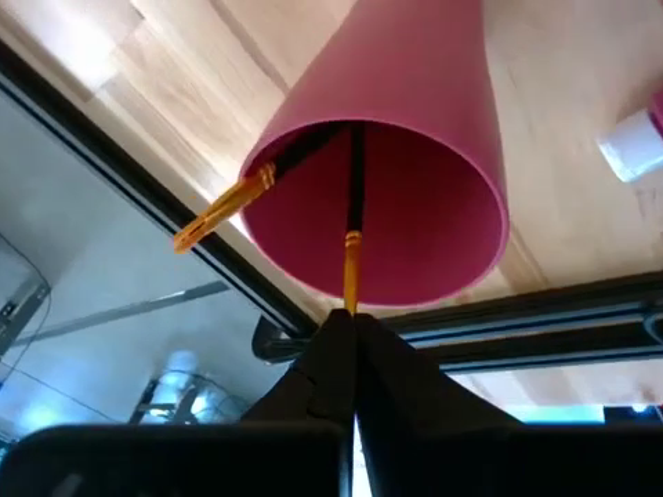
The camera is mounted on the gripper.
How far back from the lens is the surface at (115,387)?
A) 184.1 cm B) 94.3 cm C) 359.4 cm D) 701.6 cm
C) 359.4 cm
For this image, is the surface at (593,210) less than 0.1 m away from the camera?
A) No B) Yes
A) No
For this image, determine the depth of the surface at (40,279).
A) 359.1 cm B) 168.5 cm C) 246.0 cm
C) 246.0 cm
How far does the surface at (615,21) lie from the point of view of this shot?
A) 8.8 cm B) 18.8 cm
B) 18.8 cm
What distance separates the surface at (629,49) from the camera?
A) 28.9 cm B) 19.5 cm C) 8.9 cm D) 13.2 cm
B) 19.5 cm
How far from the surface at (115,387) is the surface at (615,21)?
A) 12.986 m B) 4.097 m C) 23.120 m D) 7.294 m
B) 4.097 m
